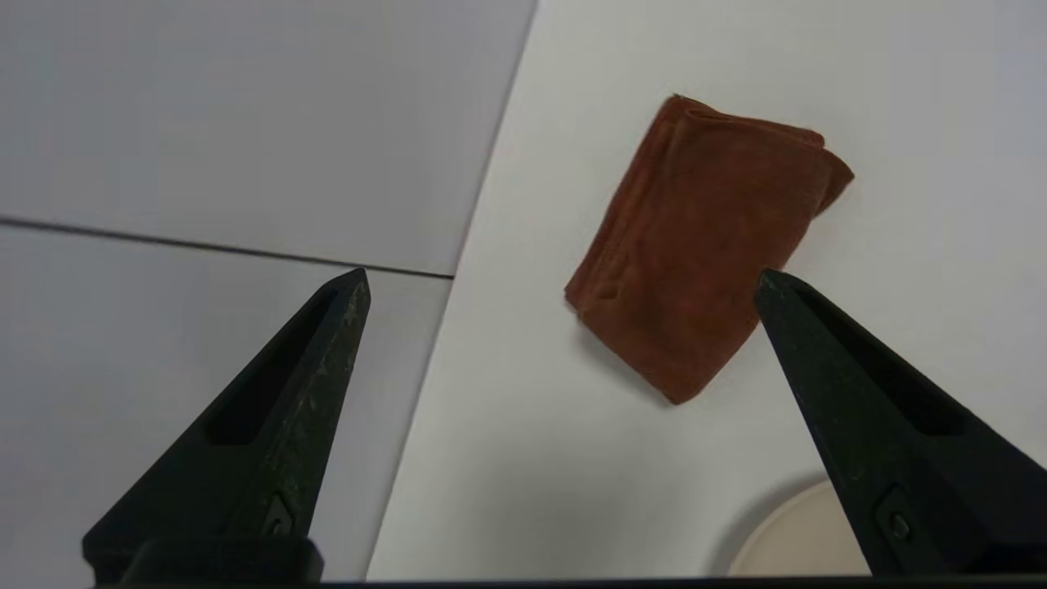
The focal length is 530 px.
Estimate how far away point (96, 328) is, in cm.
35.7
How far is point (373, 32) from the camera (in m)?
0.386
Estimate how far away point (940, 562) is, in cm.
6.8
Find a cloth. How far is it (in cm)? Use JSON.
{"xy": [732, 178], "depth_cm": 28.7}
